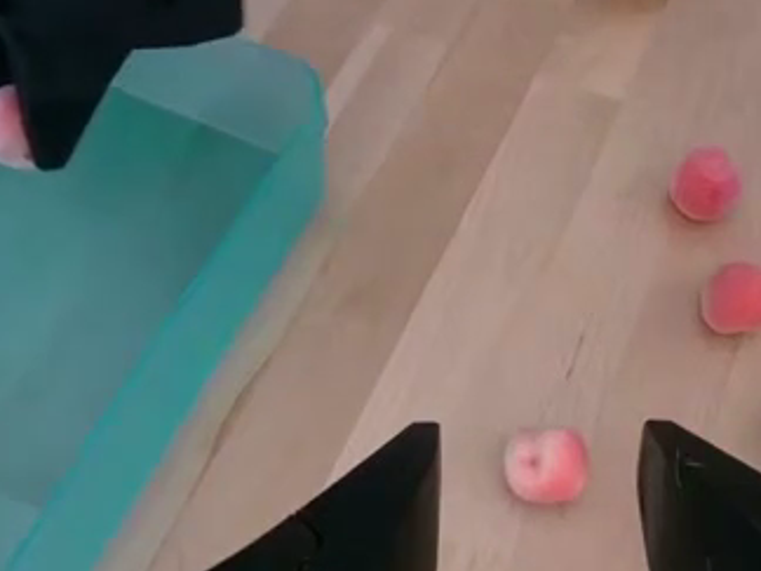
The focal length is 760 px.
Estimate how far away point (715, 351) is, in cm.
34.1
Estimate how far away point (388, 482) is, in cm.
8.3
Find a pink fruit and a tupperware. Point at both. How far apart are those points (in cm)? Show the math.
Pink fruit: pixel (546, 466), depth ~ 29.4 cm
Tupperware: pixel (62, 346), depth ~ 33.1 cm
Difference across the image ~ 21.3 cm
Depth difference = 33.1 - 29.4 = 3.7 cm
Distance = sqrt(difference across the image**2 + depth difference**2) = sqrt(21.3**2 + 3.7**2) = 21.6 cm
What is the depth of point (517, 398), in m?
0.330
